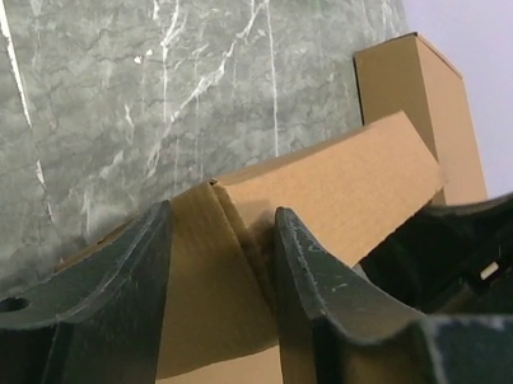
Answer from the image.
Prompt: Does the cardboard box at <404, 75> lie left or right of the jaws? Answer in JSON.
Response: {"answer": "right"}

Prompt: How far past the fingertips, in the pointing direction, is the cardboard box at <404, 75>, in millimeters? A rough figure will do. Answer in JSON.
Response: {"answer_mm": 272}

